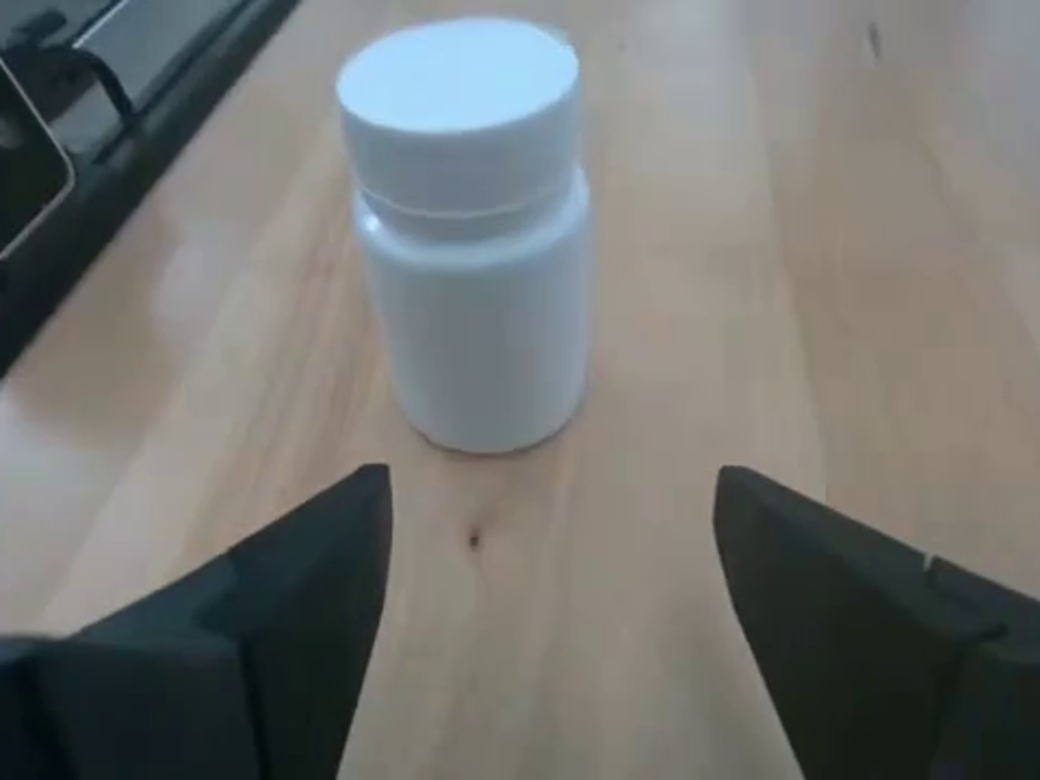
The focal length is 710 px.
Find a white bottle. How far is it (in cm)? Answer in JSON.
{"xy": [460, 87], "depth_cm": 9.5}
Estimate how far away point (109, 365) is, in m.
0.168
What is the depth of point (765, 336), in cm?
15.6
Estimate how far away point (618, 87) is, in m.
0.237
